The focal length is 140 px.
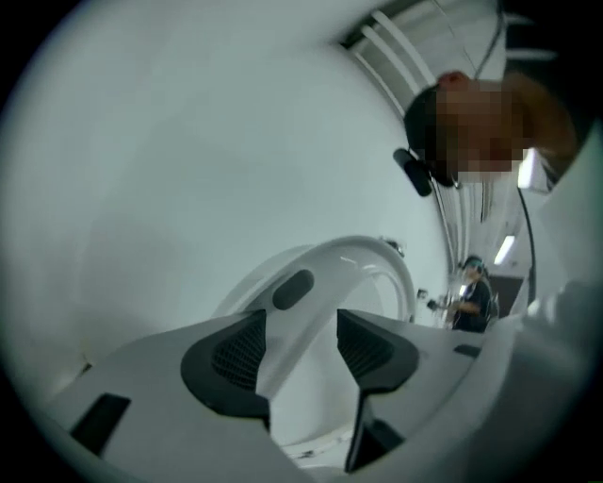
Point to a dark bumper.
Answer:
(293, 290)

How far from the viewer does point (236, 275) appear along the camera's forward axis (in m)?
0.384

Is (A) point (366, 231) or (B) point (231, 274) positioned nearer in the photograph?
(B) point (231, 274)

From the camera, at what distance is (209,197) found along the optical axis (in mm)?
343

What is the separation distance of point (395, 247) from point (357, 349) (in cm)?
75.3

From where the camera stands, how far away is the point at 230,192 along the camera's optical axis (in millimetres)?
370

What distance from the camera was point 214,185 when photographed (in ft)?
1.137

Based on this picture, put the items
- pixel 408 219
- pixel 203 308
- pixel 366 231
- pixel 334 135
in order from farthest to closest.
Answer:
pixel 408 219, pixel 366 231, pixel 334 135, pixel 203 308

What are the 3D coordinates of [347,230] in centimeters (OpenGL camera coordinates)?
(20.0, 4.7, -59.6)

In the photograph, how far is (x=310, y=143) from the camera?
0.489m

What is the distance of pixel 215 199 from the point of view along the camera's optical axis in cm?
35.1

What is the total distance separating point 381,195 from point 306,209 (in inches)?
20.82

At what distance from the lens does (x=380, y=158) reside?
744mm

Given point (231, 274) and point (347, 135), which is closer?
point (231, 274)

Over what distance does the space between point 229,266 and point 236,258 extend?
30 millimetres

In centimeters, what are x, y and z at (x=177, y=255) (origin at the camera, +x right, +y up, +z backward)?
(-32.6, -3.6, -30.7)

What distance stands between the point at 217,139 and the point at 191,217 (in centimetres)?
24.1

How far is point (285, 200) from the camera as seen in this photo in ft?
1.490
